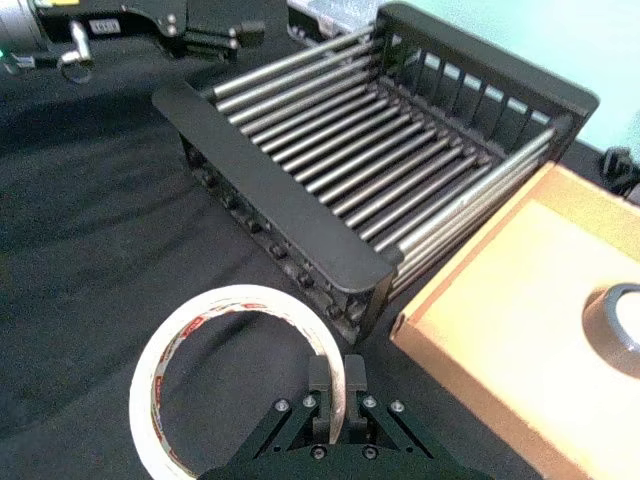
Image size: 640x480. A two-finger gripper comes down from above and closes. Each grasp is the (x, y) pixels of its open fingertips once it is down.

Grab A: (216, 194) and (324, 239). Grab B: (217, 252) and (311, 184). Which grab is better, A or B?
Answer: B

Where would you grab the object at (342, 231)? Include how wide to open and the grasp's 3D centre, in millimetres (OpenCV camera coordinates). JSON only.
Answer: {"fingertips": [[214, 243], [279, 160]], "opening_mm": 85, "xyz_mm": [-49, -32, 264]}

